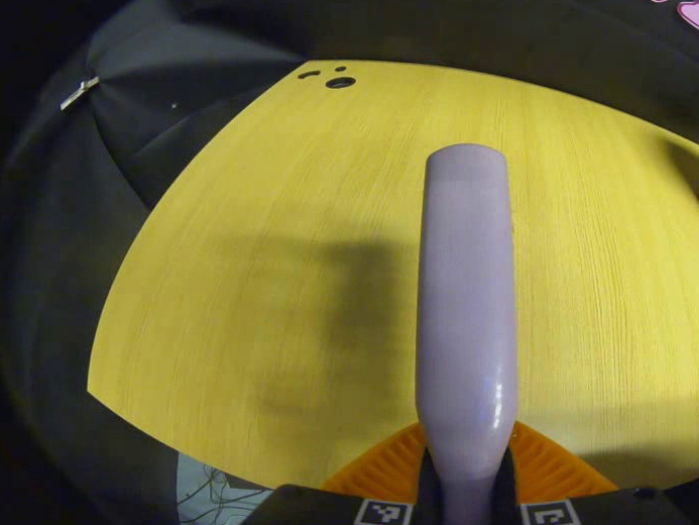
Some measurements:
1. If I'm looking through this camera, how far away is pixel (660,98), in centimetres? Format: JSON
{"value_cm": 34.6}
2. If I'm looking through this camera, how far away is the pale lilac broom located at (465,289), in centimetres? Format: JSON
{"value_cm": 10.5}
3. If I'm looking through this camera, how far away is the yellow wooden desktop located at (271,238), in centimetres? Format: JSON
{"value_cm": 33.9}
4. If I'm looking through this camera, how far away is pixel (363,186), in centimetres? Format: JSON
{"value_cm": 36.7}
